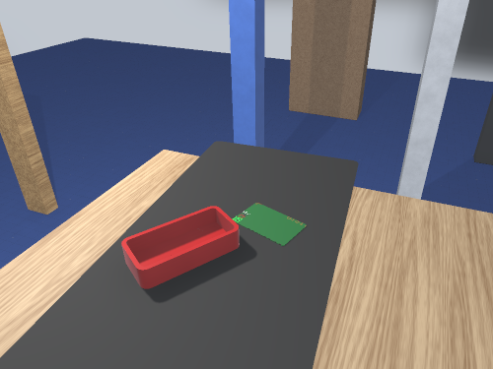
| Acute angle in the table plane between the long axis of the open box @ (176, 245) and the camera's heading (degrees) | 57 |
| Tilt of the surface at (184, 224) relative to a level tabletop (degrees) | 89 |
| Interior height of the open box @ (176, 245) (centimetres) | 2.2 |
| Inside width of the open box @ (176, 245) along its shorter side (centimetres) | 5.3 |
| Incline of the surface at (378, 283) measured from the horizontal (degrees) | 0 |
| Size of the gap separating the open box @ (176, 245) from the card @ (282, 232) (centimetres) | 1.7 |
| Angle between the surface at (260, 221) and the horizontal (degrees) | 0 |
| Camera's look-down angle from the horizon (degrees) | 32 |
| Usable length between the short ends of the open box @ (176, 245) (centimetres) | 11.4 |
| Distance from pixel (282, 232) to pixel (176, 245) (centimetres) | 13.2 |
